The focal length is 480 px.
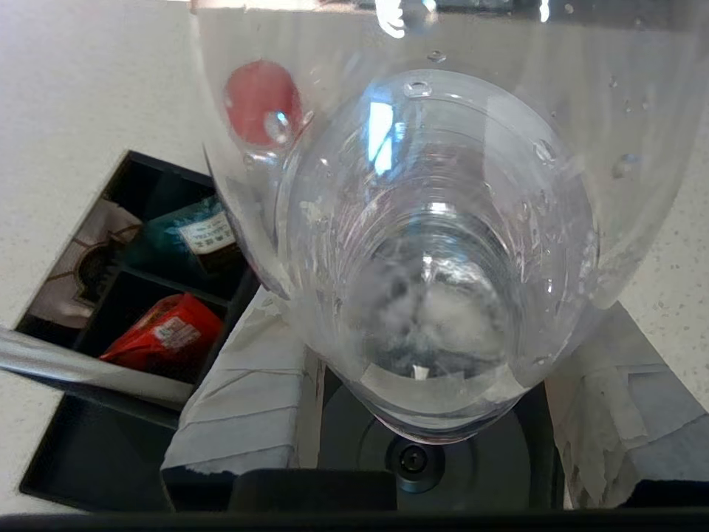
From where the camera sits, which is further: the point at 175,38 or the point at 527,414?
the point at 175,38

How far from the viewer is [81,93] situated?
0.51m

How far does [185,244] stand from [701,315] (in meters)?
0.34

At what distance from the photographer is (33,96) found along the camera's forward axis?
525mm

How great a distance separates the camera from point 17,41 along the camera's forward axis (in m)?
0.57

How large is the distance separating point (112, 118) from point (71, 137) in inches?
1.75

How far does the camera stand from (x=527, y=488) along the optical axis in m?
0.27

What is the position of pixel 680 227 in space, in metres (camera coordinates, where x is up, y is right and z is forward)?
(0.027, 0.233, 0.321)

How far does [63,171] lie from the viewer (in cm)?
47.0

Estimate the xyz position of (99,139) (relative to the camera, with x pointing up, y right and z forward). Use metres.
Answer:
(0.123, -0.247, 0.478)

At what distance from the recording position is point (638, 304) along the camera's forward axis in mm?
304

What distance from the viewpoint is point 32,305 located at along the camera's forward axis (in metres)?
0.30

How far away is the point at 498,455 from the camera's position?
27.2 cm

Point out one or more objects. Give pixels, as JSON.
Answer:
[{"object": "bottle", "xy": [444, 221]}]

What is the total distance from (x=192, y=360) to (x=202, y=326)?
1.23 inches

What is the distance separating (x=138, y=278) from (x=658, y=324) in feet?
1.11

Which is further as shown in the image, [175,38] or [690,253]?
[175,38]
